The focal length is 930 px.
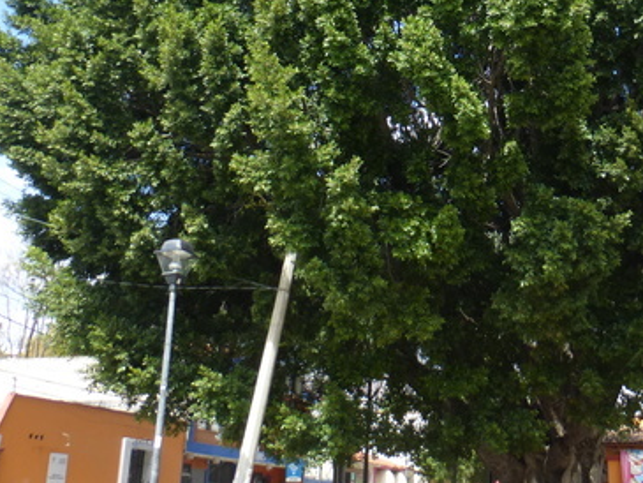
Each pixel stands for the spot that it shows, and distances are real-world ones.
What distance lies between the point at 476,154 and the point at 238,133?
11.2 ft

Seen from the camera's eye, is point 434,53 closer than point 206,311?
Yes

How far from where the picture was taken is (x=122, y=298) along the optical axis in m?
16.4

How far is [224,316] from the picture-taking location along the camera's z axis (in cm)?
1675

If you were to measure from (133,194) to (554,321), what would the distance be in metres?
6.57

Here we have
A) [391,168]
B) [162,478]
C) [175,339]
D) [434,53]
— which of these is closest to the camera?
[434,53]

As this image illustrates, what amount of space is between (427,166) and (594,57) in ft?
9.33

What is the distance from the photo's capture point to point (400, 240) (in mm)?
11822

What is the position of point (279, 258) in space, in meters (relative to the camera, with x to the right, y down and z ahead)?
(-0.67, 0.25, 15.74)

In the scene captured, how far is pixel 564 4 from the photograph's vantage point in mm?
10892

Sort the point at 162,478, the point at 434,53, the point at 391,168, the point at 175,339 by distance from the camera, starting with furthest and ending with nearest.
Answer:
the point at 162,478 > the point at 175,339 > the point at 391,168 > the point at 434,53

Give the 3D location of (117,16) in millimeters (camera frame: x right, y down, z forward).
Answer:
(-3246, -3595, 15055)

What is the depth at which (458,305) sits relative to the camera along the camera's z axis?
577 inches

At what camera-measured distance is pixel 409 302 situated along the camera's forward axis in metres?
12.6

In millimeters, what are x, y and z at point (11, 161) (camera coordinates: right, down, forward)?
(-5318, -1438, 16903)

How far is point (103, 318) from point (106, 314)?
0.45ft

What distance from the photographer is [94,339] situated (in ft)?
52.3

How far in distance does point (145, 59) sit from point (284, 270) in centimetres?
379

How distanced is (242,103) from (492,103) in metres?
3.53

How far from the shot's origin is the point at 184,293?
1669 cm

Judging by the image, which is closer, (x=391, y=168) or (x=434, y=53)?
(x=434, y=53)

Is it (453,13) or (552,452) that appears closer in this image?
(453,13)

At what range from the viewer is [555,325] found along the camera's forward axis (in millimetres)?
12783
